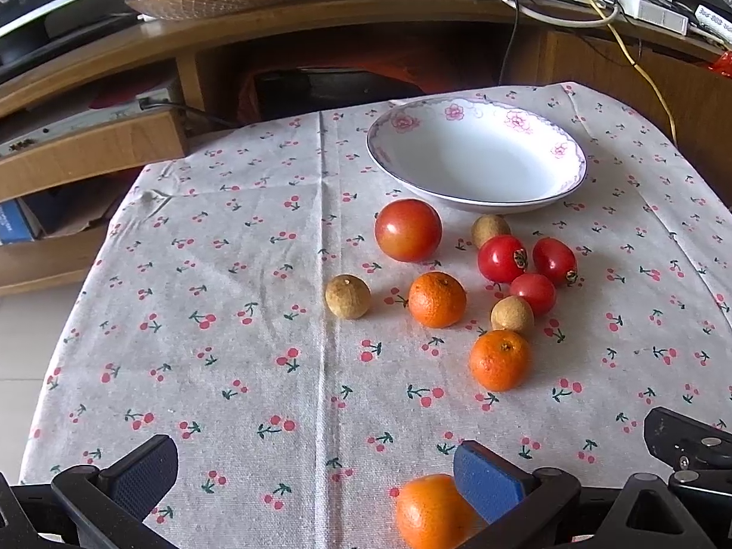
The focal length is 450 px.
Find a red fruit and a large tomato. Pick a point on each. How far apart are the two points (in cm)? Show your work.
Red fruit: pixel (503, 257), depth ≈ 24.7 cm
Large tomato: pixel (407, 230), depth ≈ 26.6 cm
Gap across the image ≈ 5.8 cm
Depth gap = 26.6 - 24.7 = 1.9 cm
Straight-line distance = √(gap across the image² + depth gap²) = √(5.8² + 1.9²) = 6.1 cm
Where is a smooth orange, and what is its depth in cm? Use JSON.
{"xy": [434, 516], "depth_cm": 16.5}
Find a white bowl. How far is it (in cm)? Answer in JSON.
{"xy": [470, 155], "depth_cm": 36.0}
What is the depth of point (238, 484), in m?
0.211
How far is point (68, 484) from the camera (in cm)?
8.5
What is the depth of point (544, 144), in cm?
33.9
